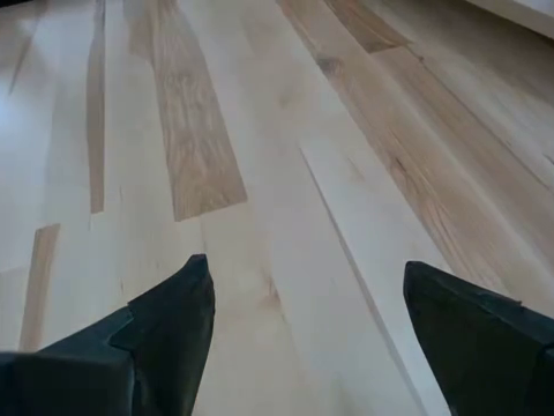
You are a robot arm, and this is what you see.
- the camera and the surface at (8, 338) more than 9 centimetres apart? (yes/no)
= Yes
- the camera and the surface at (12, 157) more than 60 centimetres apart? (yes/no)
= No
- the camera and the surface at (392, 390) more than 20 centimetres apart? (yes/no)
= No
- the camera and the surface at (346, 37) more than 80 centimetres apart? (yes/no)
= No
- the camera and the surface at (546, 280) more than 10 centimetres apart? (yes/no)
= Yes
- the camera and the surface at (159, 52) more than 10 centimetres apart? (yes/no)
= Yes
